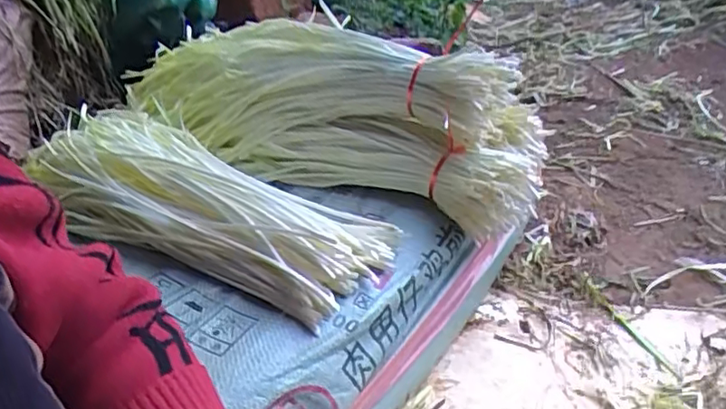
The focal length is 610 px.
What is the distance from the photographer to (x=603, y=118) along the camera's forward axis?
1.248 meters

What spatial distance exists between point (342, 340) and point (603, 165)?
73.3 cm

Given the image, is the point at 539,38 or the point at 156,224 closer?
the point at 156,224

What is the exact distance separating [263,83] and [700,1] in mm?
1714

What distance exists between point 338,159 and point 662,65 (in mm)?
1183

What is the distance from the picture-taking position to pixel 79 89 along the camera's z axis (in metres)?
1.139

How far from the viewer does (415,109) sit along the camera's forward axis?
68.3cm

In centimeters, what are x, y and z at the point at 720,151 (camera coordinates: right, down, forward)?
(62.4, -9.2, 106.3)

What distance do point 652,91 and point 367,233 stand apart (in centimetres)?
102.0

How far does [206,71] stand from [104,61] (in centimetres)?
50.5

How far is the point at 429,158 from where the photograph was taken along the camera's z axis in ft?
2.131

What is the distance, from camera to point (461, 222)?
63.9 centimetres

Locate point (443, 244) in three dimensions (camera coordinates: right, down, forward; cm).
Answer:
(8.3, 4.2, 63.0)

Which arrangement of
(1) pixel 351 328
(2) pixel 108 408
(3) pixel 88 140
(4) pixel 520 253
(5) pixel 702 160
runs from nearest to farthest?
(2) pixel 108 408 < (1) pixel 351 328 < (3) pixel 88 140 < (4) pixel 520 253 < (5) pixel 702 160

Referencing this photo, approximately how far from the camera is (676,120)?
1211 millimetres

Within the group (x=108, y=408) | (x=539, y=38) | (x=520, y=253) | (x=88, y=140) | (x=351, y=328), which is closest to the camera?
(x=108, y=408)

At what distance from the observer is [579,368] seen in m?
0.658

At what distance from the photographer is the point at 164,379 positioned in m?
0.321

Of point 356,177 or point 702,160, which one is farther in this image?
point 702,160

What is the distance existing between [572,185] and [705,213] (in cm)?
19.7

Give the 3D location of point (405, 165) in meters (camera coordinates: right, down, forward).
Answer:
(0.046, -0.043, 0.661)

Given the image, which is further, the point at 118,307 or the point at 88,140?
the point at 88,140

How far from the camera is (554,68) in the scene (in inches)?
58.21
